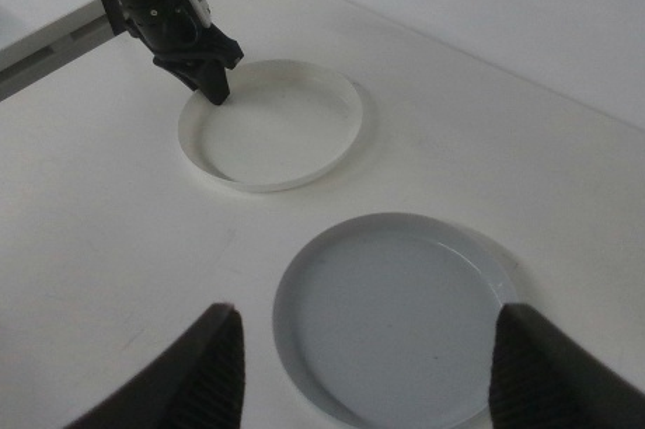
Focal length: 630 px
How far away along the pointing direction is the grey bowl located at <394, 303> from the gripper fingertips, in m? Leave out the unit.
0.33

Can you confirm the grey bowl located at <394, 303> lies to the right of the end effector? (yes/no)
yes

